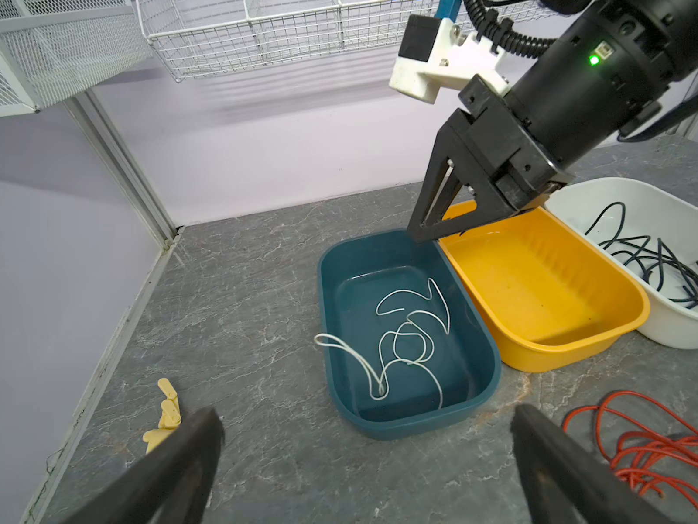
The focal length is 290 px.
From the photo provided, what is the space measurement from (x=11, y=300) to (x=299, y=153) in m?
0.462

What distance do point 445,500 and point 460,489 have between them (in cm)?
1.6

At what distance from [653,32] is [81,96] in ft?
2.286

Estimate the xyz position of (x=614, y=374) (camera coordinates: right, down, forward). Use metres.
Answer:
(0.285, 0.112, 0.305)

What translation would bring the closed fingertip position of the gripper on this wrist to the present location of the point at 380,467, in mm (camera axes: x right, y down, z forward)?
(28, 133, 188)

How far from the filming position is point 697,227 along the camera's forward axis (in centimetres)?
36.5

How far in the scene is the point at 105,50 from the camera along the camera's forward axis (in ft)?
1.158

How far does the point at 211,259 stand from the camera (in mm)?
554

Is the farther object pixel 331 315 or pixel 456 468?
pixel 331 315

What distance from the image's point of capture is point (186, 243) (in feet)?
1.968

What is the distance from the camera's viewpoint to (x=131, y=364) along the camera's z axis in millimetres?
414

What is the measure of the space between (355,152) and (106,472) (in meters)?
0.586

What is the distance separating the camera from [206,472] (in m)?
0.091

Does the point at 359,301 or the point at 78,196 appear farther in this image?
the point at 78,196

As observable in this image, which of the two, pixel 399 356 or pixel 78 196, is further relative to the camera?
pixel 78 196

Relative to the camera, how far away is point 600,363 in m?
0.314

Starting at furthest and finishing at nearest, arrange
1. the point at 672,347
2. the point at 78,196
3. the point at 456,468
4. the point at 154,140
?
1. the point at 154,140
2. the point at 78,196
3. the point at 672,347
4. the point at 456,468

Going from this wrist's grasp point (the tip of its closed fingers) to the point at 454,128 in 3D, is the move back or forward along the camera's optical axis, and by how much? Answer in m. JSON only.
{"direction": "forward", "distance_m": 0.080}

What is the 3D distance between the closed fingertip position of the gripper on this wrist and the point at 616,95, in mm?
180

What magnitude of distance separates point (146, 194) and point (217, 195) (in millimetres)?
131

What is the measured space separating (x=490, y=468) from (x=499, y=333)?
0.115 meters

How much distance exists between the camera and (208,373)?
0.383m

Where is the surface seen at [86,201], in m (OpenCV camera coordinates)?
(-0.425, -0.092, 0.493)

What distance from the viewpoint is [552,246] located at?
1.305 ft

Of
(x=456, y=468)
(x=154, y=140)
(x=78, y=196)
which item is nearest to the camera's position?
(x=456, y=468)

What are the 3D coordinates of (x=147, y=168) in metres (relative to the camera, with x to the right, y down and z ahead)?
(-0.399, -0.174, 0.599)

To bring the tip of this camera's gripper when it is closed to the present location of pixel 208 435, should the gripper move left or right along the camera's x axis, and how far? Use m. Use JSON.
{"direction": "left", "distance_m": 0.045}
